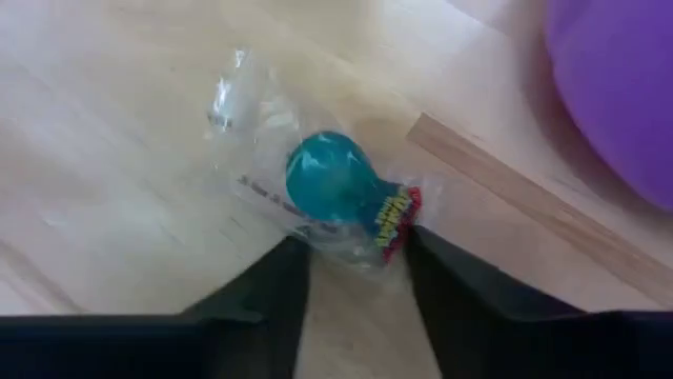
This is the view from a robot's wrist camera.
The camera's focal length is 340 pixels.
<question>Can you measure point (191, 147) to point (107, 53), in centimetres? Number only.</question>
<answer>4.6</answer>
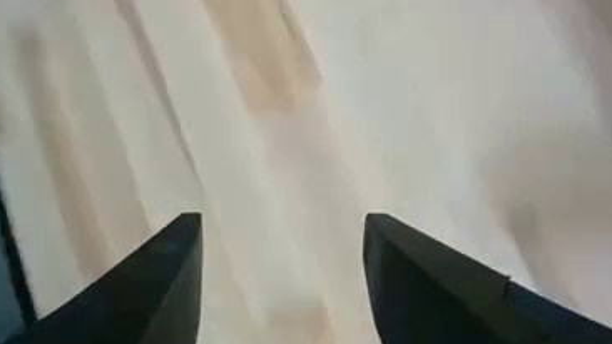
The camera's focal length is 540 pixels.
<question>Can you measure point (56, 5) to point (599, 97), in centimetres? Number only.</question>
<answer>32.6</answer>
